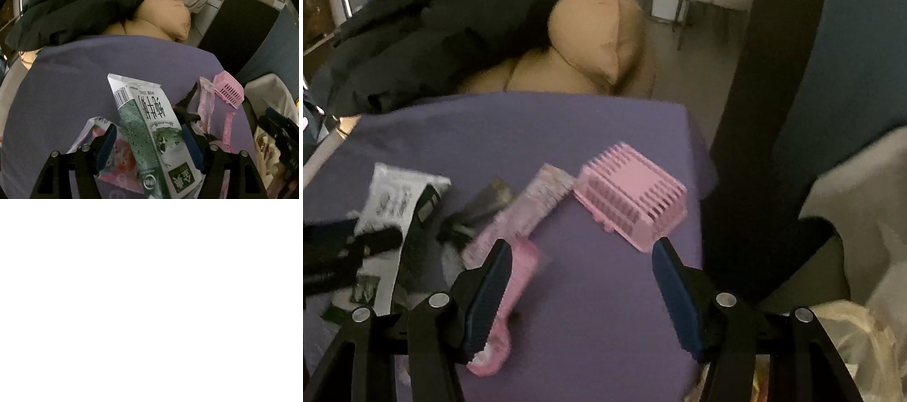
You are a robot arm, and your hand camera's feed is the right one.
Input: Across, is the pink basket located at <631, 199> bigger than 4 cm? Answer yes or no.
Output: yes
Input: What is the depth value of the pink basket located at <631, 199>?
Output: 7.8 in
